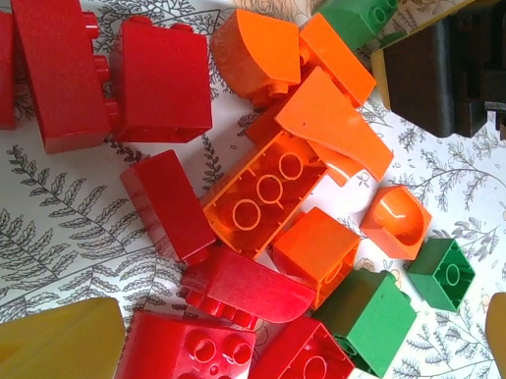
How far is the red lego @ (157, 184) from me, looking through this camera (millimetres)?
~136 millimetres

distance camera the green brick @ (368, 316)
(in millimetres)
~181 millimetres

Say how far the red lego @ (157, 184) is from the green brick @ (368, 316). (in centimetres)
~11 centimetres

